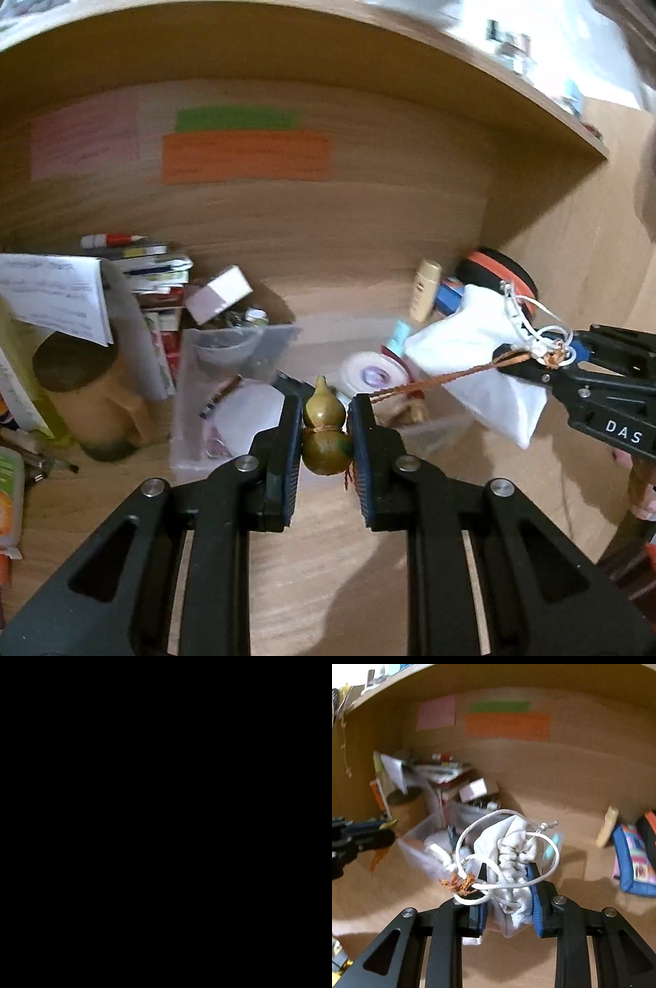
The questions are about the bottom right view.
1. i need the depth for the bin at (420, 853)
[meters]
It's roughly 0.248m from the lens.
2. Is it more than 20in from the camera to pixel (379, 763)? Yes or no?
no
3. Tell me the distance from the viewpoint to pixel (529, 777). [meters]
It's about 0.384m away.
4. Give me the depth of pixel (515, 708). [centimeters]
Approximately 30.4cm.
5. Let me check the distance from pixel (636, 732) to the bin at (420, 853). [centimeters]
48.1cm or so.
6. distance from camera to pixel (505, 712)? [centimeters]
31.6cm, roughly.
